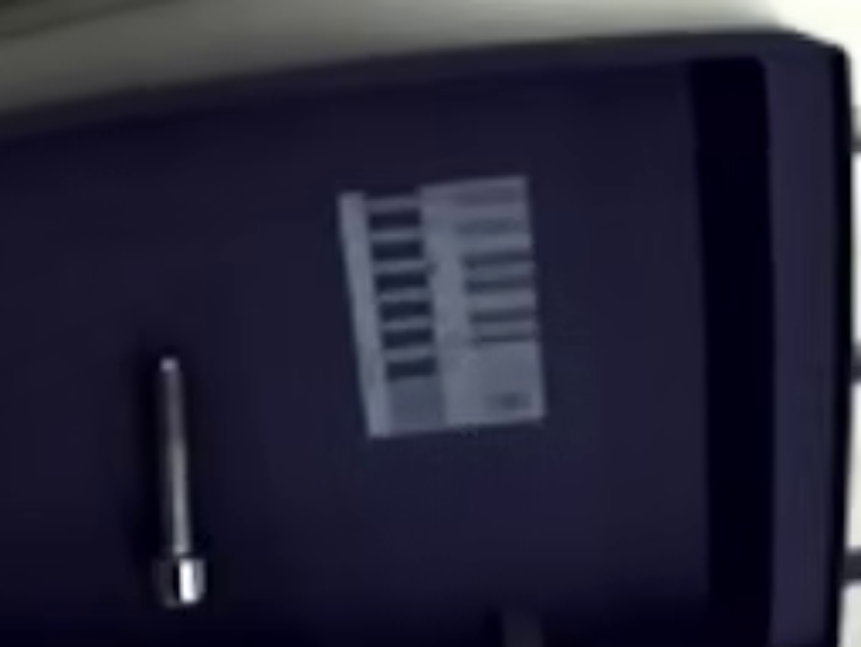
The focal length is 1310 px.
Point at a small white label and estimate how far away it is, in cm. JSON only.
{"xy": [435, 242], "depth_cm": 24.5}
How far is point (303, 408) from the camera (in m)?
0.26
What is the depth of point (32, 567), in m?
0.28
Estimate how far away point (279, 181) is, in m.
0.24
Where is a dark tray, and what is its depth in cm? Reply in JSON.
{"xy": [577, 479], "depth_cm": 26.7}
